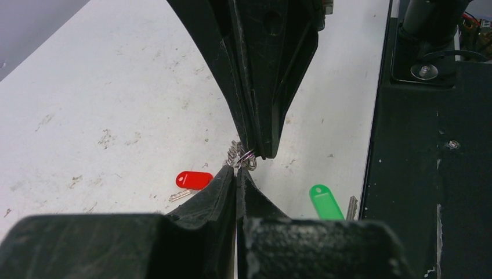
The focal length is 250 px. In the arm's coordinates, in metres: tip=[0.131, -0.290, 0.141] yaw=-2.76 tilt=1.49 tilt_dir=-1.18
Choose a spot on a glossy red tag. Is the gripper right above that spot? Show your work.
Glossy red tag: at (194, 180)
Going straight down, the gripper lands at: (262, 231)
Gap right in the image: about -0.079 m
Gap up in the image: about 0.061 m
Image right, in the arm's axes = (cos(yaw), sin(yaw)) = (cos(-2.76), sin(-2.76)) = (-0.928, -0.372)
Image up, in the arm's axes = (-sin(yaw), cos(yaw)) = (0.372, -0.928)
Move = gap right * image right + gap up * image up = -0.079 * (-0.928, -0.372) + 0.061 * (0.372, -0.928) = (0.096, -0.027) m
Goal = tip + move = (0.131, -0.290) + (0.096, -0.027) = (0.227, -0.317) m
Length of the move = sqrt(0.096^2 + (-0.027)^2) = 0.100 m
Lined up (within 0.02 m)? 0.100 >= 0.02, so no
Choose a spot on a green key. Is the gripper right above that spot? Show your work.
Green key: at (323, 200)
Going straight down, the gripper lands at: (262, 231)
Gap right in the image: about 0.065 m
Gap up in the image: about 0.027 m
Image right, in the arm's axes = (cos(yaw), sin(yaw)) = (cos(-2.76), sin(-2.76)) = (-0.928, -0.372)
Image up, in the arm's axes = (-sin(yaw), cos(yaw)) = (0.372, -0.928)
Move = gap right * image right + gap up * image up = 0.065 * (-0.928, -0.372) + 0.027 * (0.372, -0.928) = (-0.050, -0.049) m
Goal = tip + move = (0.131, -0.290) + (-0.050, -0.049) = (0.081, -0.339) m
Length of the move = sqrt((-0.050)^2 + (-0.049)^2) = 0.070 m
Lined up (within 0.02 m)? 0.070 >= 0.02, so no
